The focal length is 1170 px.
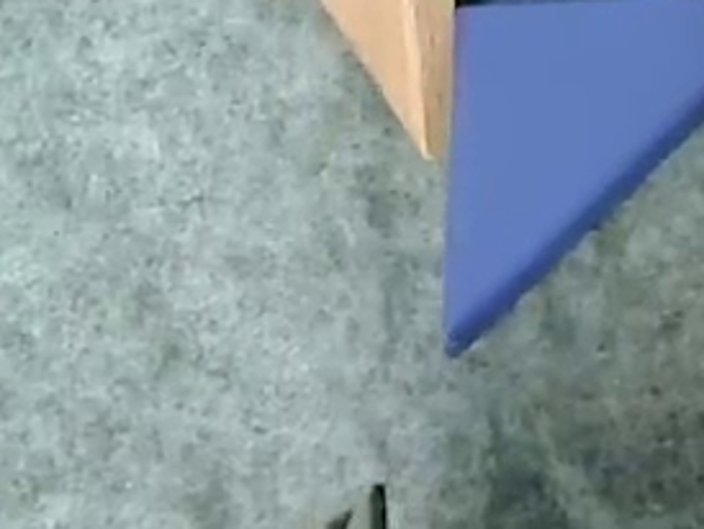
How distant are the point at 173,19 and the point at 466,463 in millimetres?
76

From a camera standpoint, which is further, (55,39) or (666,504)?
(55,39)

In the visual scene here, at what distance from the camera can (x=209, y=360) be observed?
0.152 meters

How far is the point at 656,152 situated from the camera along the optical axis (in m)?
0.135

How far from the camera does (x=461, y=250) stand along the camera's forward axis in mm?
139

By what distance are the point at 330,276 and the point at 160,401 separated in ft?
0.089

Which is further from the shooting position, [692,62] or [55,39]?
[55,39]

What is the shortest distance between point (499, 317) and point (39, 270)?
0.212 ft

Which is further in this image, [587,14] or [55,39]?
[55,39]

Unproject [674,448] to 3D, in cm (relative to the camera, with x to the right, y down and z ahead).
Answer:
(3.6, 2.1, 12.9)

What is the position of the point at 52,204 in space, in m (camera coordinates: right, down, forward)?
(-0.041, -0.008, 0.166)

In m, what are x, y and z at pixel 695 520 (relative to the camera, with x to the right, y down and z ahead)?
(0.038, 0.028, 0.126)

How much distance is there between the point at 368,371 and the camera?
144 millimetres

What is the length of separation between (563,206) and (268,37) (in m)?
0.051

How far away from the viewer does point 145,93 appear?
166 mm

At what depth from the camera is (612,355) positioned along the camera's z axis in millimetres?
134

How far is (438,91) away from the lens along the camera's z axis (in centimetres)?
14.6

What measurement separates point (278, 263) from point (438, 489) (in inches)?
1.43

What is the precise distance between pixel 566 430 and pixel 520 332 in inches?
0.51

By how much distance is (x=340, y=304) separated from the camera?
0.148 meters

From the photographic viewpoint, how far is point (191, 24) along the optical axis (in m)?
0.167
